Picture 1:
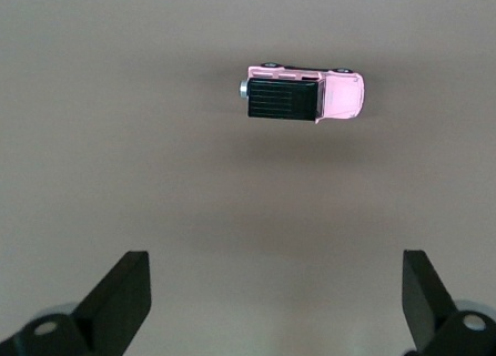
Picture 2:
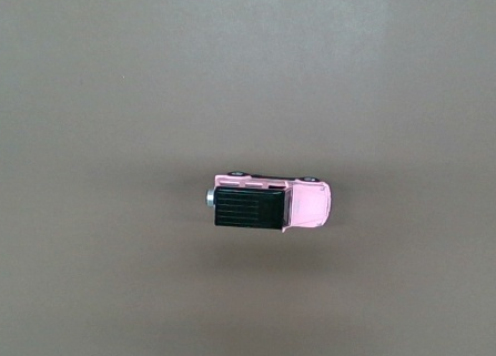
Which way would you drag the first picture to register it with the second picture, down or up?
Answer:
down
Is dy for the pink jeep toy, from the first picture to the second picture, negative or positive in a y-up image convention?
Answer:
negative
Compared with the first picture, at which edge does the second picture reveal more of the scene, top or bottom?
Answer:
top
